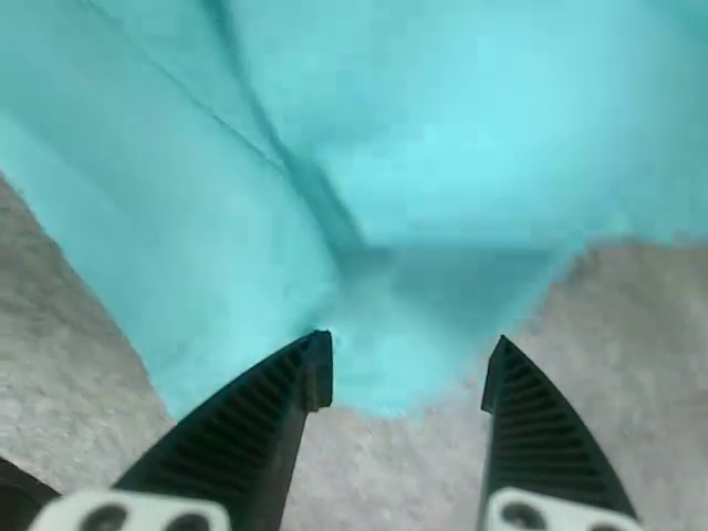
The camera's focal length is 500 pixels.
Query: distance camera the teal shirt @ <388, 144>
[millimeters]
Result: 133
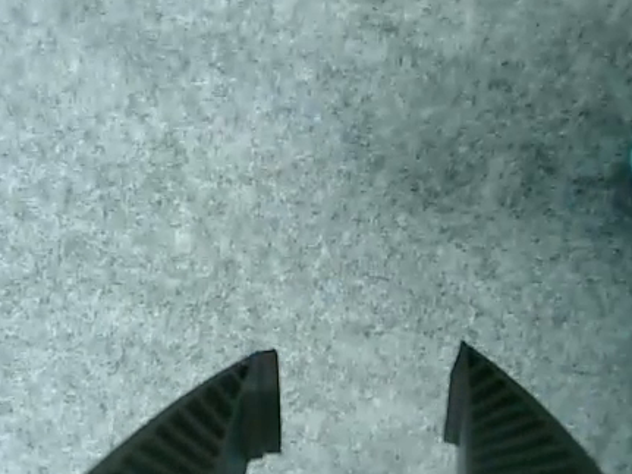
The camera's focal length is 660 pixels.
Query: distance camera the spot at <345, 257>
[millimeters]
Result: 188
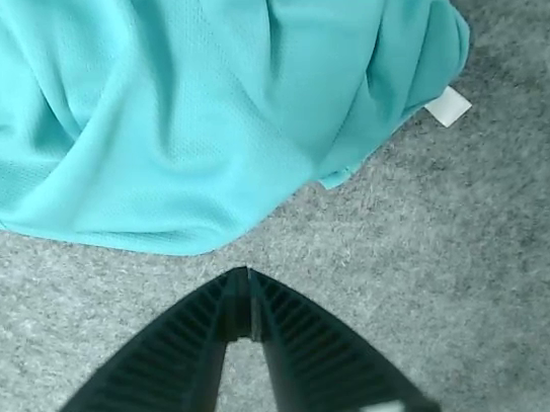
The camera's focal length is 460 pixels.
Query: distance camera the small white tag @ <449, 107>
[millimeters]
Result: 176
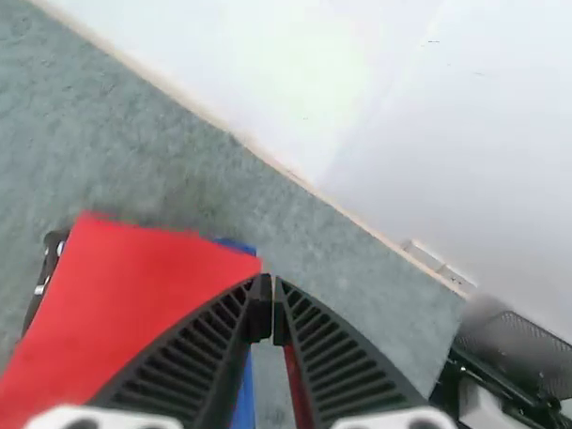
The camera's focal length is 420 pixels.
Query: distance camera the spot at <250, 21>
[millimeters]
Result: 503
